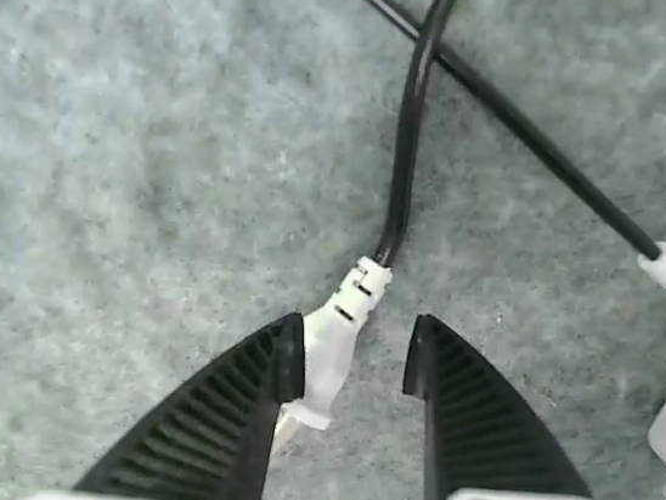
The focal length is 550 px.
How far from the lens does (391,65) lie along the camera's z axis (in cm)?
12.0

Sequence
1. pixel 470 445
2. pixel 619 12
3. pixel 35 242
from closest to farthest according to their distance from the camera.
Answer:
pixel 470 445 < pixel 619 12 < pixel 35 242

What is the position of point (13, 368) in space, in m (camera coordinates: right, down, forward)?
(-0.085, 0.031, 0.149)

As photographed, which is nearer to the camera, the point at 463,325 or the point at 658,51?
the point at 658,51

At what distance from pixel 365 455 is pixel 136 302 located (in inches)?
2.99

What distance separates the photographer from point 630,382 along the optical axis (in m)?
0.147

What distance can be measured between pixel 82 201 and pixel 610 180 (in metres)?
0.123

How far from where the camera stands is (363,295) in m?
0.135

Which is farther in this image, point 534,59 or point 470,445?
point 534,59

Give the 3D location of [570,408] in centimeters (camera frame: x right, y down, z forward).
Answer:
(6.4, 4.3, 15.1)

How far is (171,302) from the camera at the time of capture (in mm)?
142

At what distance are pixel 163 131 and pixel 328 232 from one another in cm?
4.5

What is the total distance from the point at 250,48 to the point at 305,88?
0.047ft

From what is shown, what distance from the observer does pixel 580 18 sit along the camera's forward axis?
11.5cm

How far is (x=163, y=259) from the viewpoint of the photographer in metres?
0.138

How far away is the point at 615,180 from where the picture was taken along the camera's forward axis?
126mm

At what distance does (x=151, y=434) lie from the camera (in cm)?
8.9

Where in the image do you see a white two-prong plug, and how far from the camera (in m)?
(331, 349), 0.129 m
